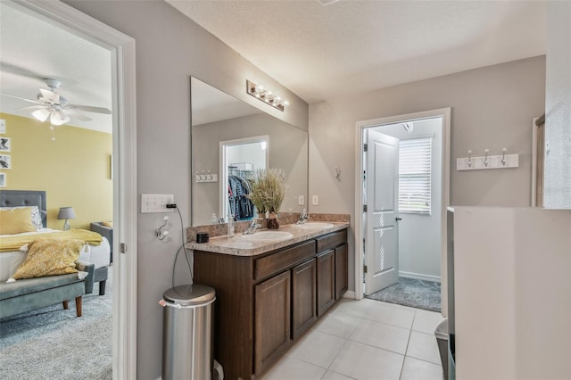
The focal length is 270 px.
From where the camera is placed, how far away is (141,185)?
62.5 inches

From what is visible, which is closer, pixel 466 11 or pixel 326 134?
pixel 466 11

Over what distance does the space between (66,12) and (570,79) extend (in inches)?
75.1

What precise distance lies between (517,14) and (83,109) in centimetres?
428

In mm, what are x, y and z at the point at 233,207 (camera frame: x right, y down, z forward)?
(-474, 158, 2416)

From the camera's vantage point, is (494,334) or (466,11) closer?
(494,334)

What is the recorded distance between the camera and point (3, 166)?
409 cm

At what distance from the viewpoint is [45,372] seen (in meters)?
1.87

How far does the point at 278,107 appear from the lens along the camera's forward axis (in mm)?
2957

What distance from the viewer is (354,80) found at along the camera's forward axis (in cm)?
291

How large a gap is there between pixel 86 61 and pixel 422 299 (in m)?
4.41

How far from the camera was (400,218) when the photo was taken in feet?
12.7

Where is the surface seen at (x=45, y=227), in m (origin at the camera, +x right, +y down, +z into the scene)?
(-4.06, 0.63, 4.51)

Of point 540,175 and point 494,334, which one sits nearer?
point 494,334

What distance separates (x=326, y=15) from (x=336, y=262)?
231cm

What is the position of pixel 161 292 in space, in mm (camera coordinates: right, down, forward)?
(-789, 648, 1688)

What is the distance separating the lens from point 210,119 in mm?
2117

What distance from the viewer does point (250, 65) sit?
98.9 inches

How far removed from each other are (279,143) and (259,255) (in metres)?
1.60

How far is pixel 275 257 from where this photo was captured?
1885 millimetres

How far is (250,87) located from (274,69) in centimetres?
36

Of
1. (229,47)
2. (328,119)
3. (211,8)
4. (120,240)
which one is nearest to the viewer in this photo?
(120,240)

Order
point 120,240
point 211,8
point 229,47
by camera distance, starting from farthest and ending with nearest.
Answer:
point 229,47 > point 211,8 > point 120,240
